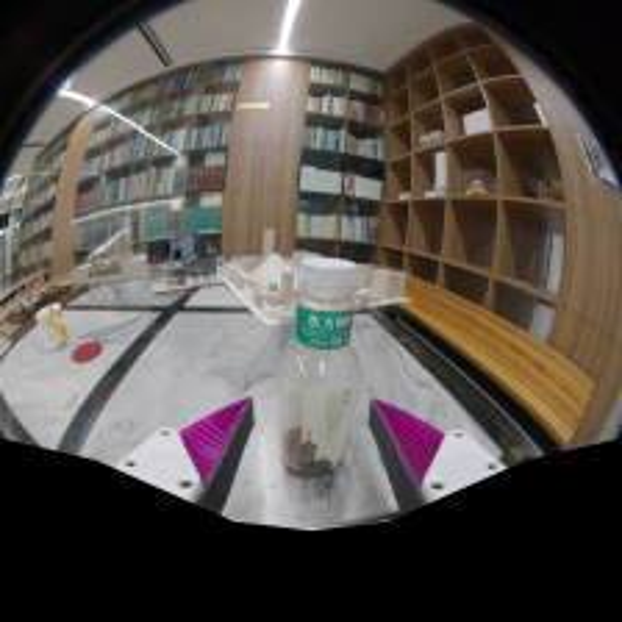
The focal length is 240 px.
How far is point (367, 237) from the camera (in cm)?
256.8
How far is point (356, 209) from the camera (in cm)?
269.8
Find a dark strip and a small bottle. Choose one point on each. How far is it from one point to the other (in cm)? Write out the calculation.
Dark strip: at (140, 345), depth ~ 40.6 cm
Small bottle: at (320, 379), depth ~ 16.3 cm
Offset in the image plane ~ 36.1 cm
Depth offset = 40.6 - 16.3 = 24.3 cm
Straight-line distance = sqrt(offset in the image plane**2 + depth offset**2) = sqrt(36.1**2 + 24.3**2) = 43.5 cm
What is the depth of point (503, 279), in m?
1.062
